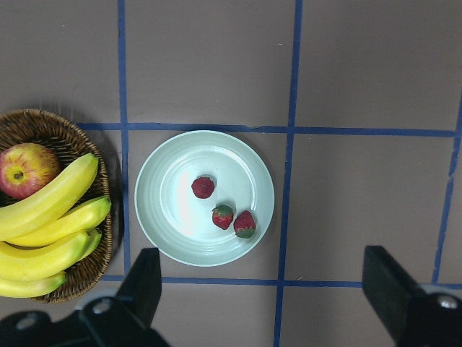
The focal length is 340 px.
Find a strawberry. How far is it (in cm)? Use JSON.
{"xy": [244, 223], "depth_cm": 47.3}
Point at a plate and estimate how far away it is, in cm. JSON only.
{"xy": [174, 218], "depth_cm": 49.7}
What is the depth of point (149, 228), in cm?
48.4
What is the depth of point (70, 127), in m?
0.447
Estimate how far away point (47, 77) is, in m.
0.469
